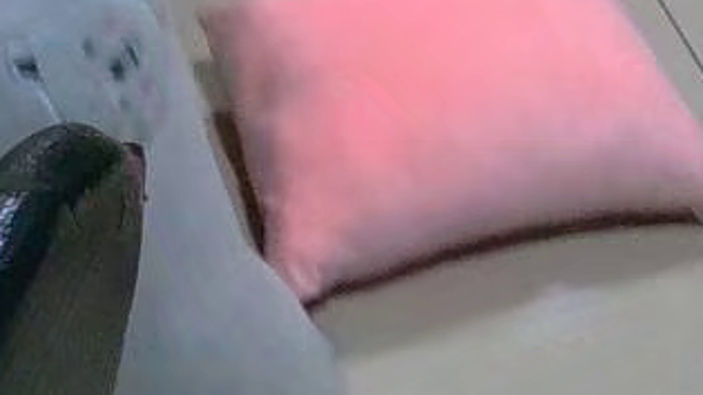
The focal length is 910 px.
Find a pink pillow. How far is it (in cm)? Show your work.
Location: (422, 112)
Endpoints: (245, 156), (657, 64)
Apparent size = sqrt((657 - 245)^2 + (156 - 64)^2) = 422 px
True size ≈ 31.5 cm
Depth = focal length * true size / apparent size = 910 * 31.5 / 422 = 67.9 cm
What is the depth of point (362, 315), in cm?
62.9
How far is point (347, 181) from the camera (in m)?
0.59
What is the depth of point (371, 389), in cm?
59.7
